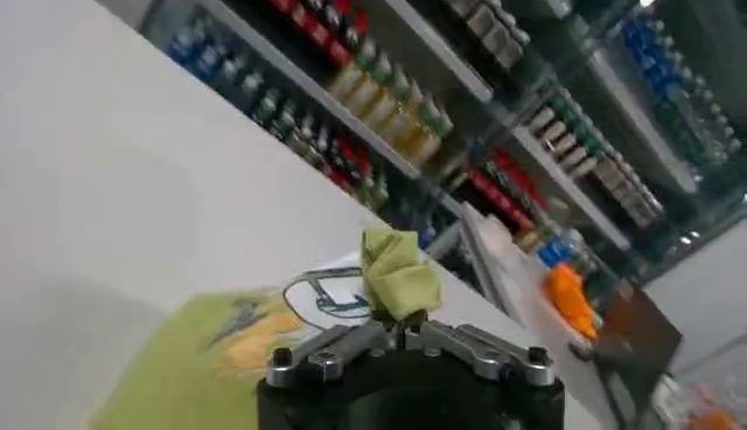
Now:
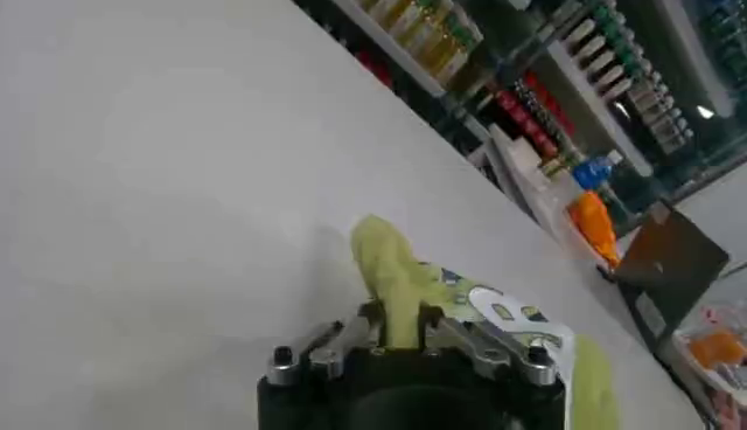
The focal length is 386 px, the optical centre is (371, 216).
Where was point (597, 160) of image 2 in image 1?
[559, 239]
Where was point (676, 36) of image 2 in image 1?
[631, 121]
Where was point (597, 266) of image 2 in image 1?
[569, 345]
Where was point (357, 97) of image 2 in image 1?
[298, 202]
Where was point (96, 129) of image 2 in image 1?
[20, 270]
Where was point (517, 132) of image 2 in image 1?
[490, 209]
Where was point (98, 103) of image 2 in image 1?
[28, 246]
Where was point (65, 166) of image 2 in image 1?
out of view
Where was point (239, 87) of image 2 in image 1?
[172, 211]
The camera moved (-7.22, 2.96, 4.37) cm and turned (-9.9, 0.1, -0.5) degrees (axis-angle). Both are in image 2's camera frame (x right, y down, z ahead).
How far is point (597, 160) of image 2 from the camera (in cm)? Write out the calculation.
Match in image 1: (559, 239)
Lens distortion: small
With the camera's turn undone = (559, 239) rotated by (9.9, -0.1, 0.5) degrees = (559, 174)
Disparity in x = 559 - 597 = -38 px
Pixels from centre = 559 - 371 = 188 px
Depth = (focal length × move right - pixels from centre × move ahead) / disparity = (386 × (-7.22) - 188 × 4.37) / (-38) = (-2786.92 - 821.56) / (-38) = -3608.48 / (-38) = 95.0 cm
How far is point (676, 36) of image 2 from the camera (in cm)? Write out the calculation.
Match in image 1: (631, 121)
Lens distortion: small
With the camera's turn undone = (631, 121) rotated by (9.9, -0.1, 0.5) degrees = (647, 49)
Disparity in x = 647 - 676 = -29 px
Pixels from centre = 647 - 371 = 276 px
Depth = (focal length × move right - pixels from centre × move ahead) / disparity = (386 × (-7.22) - 276 × 4.37) / (-29) = (-2786.92 - 1206.12) / (-29) = -3993.04 / (-29) = 137.7 cm
